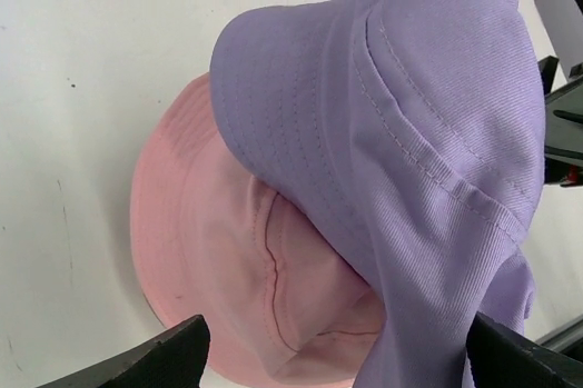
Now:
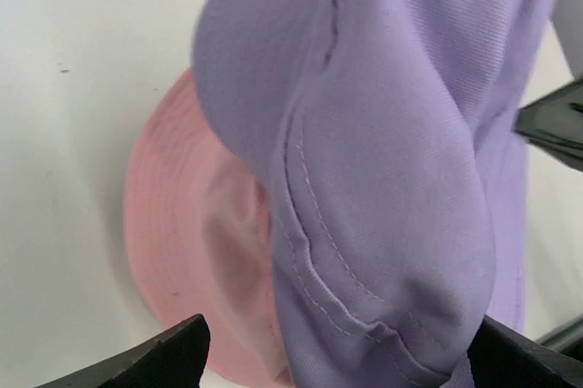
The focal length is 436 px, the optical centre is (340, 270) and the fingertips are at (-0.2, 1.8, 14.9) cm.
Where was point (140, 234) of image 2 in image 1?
[145, 240]
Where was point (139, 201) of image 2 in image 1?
[145, 210]
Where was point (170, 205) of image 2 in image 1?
[174, 213]
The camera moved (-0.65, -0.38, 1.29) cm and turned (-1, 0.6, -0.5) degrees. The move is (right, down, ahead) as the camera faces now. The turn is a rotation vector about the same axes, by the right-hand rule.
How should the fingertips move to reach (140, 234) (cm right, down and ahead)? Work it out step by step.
Same point in image 1: (145, 240)
Lens distortion: small
Corrected for the turn = (145, 240) rotated by (1, -0.6, 0.5) degrees = (140, 230)
Shift in y = 230 - 234 = -4 px, too small to triangulate
Depth by eye ≈ 27.2 cm
Right of the camera = (x - centre x) × depth / focal length = (140 - 340) × 27.2 / 436 = -12.5 cm
Down from the camera = (y - centre y) × depth / focal length = (234 - 270) × 27.2 / 436 = -2.2 cm
From the fingertips = (right, down, depth) - fingertips = (-12.5, -2.2, 27.2) - (-0.2, 1.8, 14.9) = (-12.3, -4.0, 12.3) cm
Between the fingers? no
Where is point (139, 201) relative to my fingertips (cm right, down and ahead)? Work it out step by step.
Same point in image 1: (145, 210)
Lens distortion: small
Corrected for the turn = (145, 210) rotated by (1, -0.6, 0.5) degrees = (140, 200)
Shift in x = 140 - 139 = 1 px, too small to triangulate
Depth by eye ≈ 26.5 cm
Right of the camera = (x - centre x) × depth / focal length = (139 - 340) × 26.5 / 436 = -12.2 cm
Down from the camera = (y - centre y) × depth / focal length = (201 - 270) × 26.5 / 436 = -4.2 cm
From the fingertips = (right, down, depth) - fingertips = (-12.2, -4.2, 26.5) - (-0.2, 1.8, 14.9) = (-12.0, -6.0, 11.6) cm
Between the fingers? no
